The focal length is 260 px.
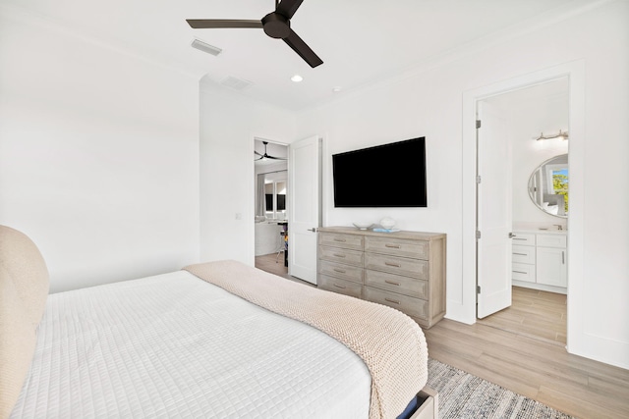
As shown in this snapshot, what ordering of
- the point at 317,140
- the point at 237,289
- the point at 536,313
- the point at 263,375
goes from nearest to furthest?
1. the point at 263,375
2. the point at 237,289
3. the point at 536,313
4. the point at 317,140

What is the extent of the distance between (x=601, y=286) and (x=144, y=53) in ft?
14.6

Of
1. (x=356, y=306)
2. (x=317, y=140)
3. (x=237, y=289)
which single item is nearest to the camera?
(x=356, y=306)

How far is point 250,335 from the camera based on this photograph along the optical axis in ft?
3.65

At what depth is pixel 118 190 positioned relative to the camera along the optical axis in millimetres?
2479

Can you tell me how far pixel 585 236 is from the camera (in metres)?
2.06

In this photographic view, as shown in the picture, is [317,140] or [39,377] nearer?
[39,377]

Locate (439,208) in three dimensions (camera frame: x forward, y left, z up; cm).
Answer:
(288, -136, 1)

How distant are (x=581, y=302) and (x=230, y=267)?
279 cm

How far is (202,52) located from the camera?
8.68 feet

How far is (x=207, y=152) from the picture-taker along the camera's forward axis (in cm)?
343

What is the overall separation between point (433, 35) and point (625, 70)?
4.55ft

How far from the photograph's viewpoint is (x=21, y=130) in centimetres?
206

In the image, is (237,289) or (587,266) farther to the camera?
(587,266)

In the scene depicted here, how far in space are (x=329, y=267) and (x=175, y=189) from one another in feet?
6.62

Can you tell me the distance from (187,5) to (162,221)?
6.34 feet

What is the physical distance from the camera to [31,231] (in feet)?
6.88

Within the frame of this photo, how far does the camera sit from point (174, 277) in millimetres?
2010

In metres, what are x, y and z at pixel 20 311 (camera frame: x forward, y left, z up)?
(0.91, 1.01, -0.35)

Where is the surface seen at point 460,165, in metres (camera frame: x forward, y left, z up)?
(2.71, -1.49, 0.45)

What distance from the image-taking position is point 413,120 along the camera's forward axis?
3074 millimetres

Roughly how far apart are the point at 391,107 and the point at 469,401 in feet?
9.68

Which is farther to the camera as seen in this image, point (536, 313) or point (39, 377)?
point (536, 313)
